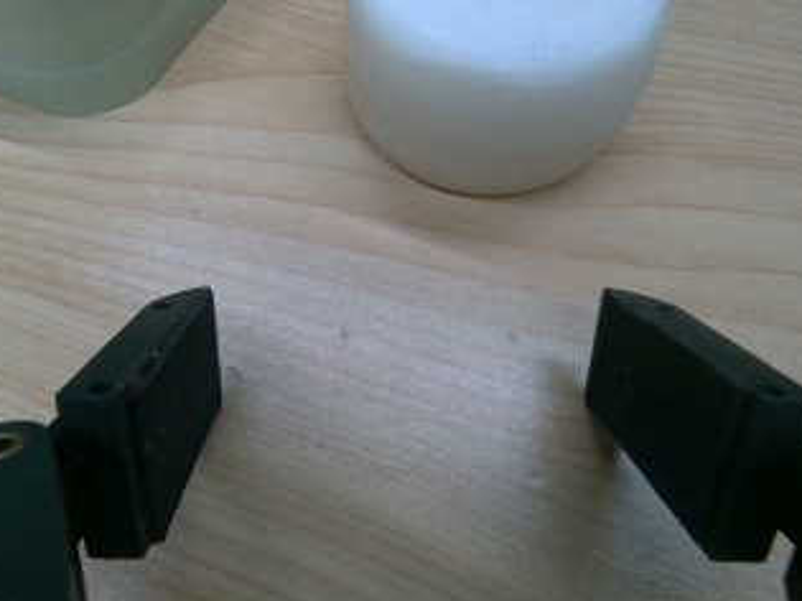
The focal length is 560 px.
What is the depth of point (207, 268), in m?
0.119
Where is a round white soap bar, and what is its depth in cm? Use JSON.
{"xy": [495, 85], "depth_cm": 9.9}
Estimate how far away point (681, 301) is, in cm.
11.5
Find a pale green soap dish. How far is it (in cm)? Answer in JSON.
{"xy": [67, 57], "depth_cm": 12.7}
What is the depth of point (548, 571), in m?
0.092
